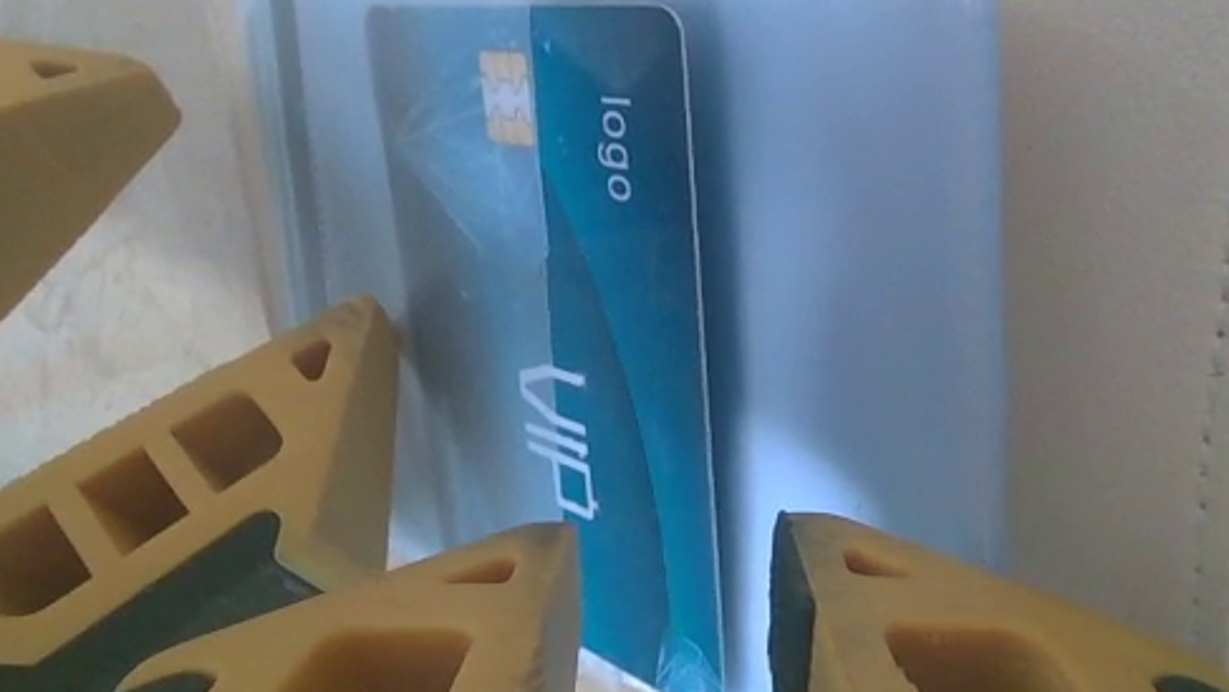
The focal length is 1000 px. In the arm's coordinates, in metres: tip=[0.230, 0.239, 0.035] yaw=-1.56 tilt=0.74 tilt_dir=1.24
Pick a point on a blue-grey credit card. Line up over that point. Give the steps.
Blue-grey credit card: pixel (538, 135)
Going straight down, the gripper lands at: (784, 493)
Gap right in the image ≈ -0.032 m
Gap up in the image ≈ 0.035 m
Image right, in the arm's axes = (cos(yaw), sin(yaw)) = (cos(-1.56), sin(-1.56)) = (0.011, -1.000)
Image up, in the arm's axes = (-sin(yaw), cos(yaw)) = (1.000, 0.011)
Move = gap right * image right + gap up * image up = -0.032 * (0.011, -1.000) + 0.035 * (1.000, 0.011) = (0.035, 0.032) m
Target = tip + move = (0.230, 0.239) + (0.035, 0.032) = (0.265, 0.271) m
Distance to move = sqrt(0.035^2 + 0.032^2) = 0.047 m
Lined up already (within 0.02 m)? 0.047 >= 0.02, so no
